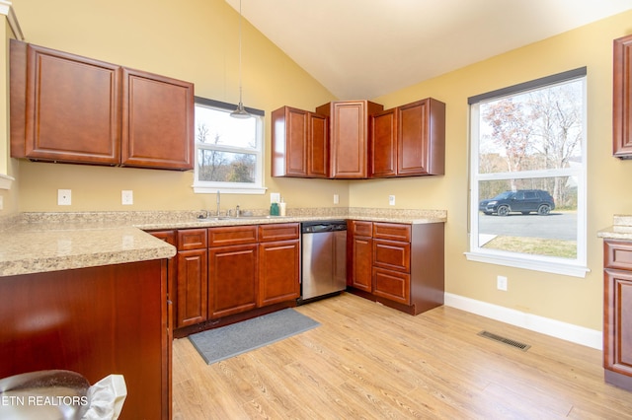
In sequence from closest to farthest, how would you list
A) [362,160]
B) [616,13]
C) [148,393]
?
[148,393], [616,13], [362,160]

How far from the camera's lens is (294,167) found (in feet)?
11.3

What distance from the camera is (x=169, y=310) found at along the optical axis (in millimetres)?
1255

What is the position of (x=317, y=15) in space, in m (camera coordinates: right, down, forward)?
(0.02, -2.01, 3.07)

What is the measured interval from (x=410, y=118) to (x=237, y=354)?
2.82m

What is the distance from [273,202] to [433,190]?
186 centimetres

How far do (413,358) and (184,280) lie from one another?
1871 millimetres

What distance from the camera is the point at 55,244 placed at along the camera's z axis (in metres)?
1.19

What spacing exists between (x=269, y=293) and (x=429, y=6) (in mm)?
2994

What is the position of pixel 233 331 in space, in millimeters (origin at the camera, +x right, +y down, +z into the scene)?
(-716, 1059, 2584)

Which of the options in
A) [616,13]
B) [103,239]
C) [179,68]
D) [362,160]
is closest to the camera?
[103,239]

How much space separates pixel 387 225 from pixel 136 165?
2380 millimetres

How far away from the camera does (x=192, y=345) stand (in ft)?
7.69

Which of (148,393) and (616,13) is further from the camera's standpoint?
(616,13)

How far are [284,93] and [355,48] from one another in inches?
38.3

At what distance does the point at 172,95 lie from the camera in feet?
8.40

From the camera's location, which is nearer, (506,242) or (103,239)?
(103,239)

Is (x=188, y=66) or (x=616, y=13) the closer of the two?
(x=616, y=13)

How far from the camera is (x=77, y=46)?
2432 mm

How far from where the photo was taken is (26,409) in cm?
55

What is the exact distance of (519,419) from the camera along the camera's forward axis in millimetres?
1548

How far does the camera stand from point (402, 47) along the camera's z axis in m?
3.12

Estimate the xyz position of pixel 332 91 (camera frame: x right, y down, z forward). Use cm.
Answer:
(23, -166, 414)
